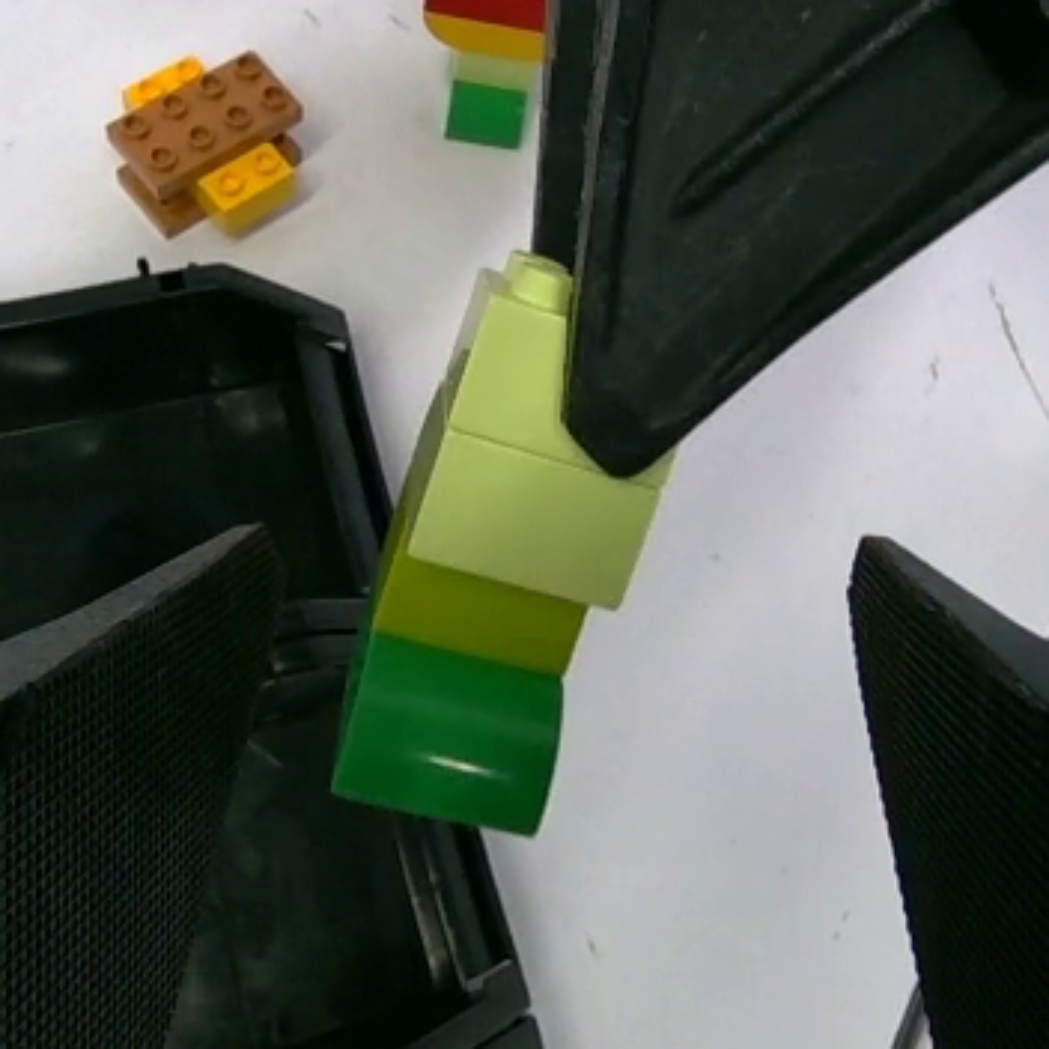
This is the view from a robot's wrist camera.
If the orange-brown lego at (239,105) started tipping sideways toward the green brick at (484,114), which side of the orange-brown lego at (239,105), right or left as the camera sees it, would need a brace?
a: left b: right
b
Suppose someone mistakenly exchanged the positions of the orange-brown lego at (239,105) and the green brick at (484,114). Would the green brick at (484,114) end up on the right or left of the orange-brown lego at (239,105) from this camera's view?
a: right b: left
b
